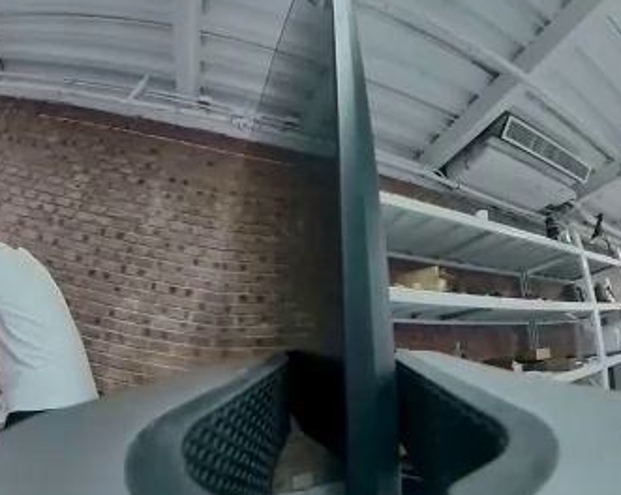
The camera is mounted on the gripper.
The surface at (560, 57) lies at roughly 108.5 cm from the camera.
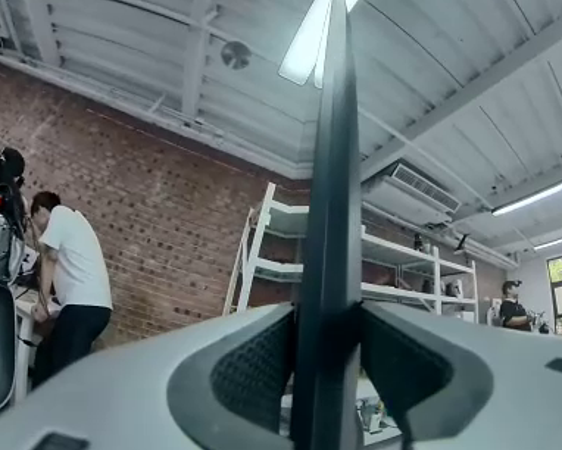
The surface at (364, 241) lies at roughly 191.2 cm from the camera.
